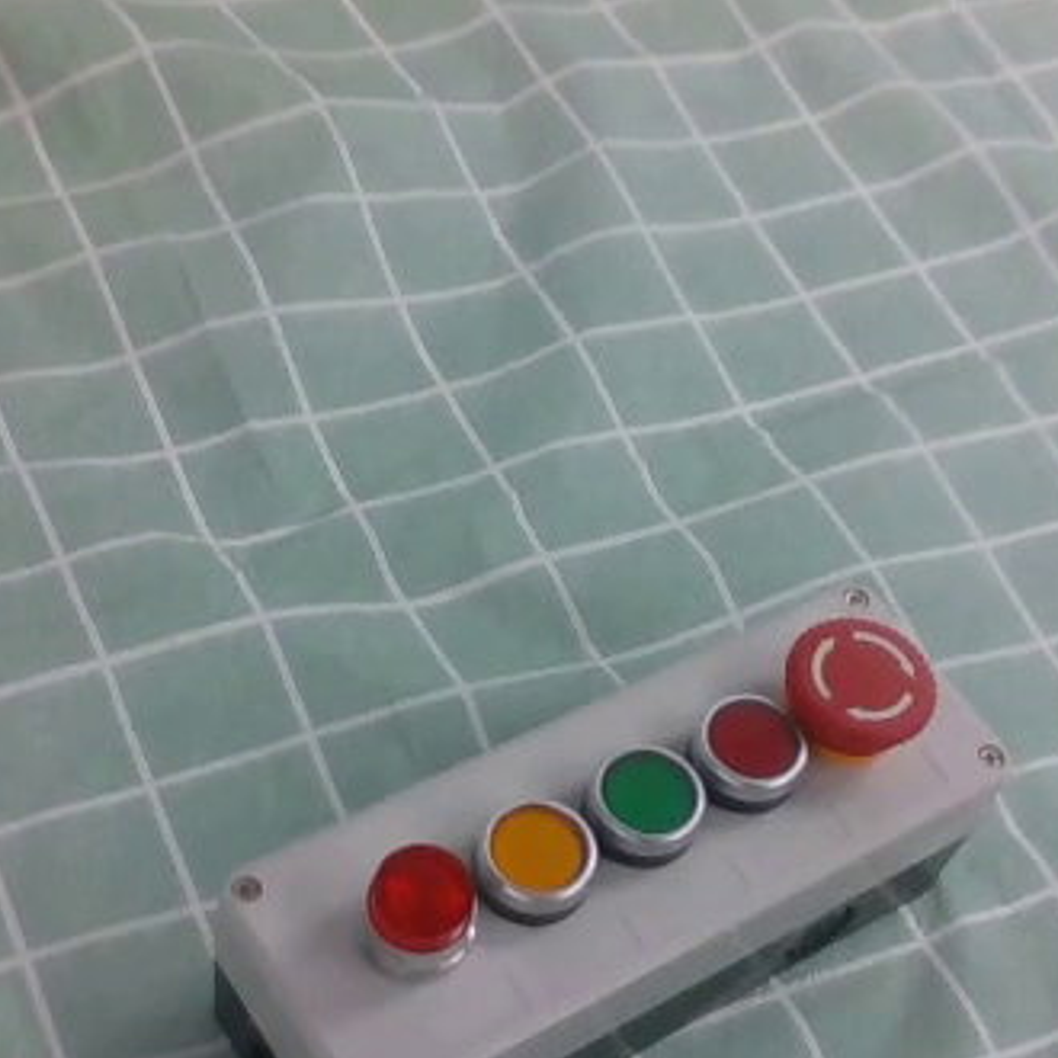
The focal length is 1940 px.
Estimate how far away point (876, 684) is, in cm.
49.0
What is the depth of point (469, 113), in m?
0.71
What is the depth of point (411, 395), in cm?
63.7
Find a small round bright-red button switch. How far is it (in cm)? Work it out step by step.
Pixel: (860, 684)
Opposite edges: (827, 622), (890, 749)
Size in the image = √((890 - 827)² + (749 - 622)²) = 142 px
Real size ≈ 3.7 cm
Distance from the camera = focal length · real size / size in the image = 1940 · 3.7 / 142 = 50.5 cm
